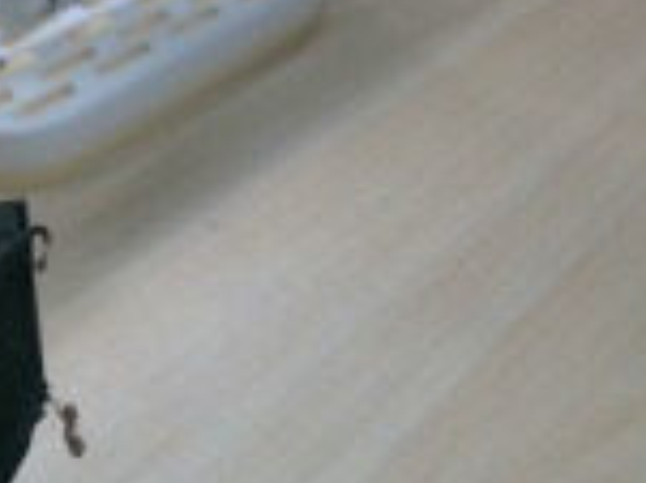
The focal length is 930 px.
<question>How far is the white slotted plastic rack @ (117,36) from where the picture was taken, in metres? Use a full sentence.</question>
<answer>The depth of the white slotted plastic rack @ (117,36) is 0.290 metres.</answer>
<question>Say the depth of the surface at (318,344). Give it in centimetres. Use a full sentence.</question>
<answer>The estimated depth of the surface at (318,344) from the camera is 25.3 centimetres.</answer>
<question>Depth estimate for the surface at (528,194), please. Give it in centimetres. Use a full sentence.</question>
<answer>The surface at (528,194) is at a depth of 30.7 centimetres.</answer>
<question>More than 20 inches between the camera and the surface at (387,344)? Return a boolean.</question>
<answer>false</answer>
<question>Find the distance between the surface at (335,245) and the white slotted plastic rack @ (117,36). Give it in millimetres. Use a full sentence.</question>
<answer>The actual distance between the surface at (335,245) and the white slotted plastic rack @ (117,36) is close to 97 millimetres.</answer>
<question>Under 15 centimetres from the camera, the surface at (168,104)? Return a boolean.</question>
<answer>false</answer>
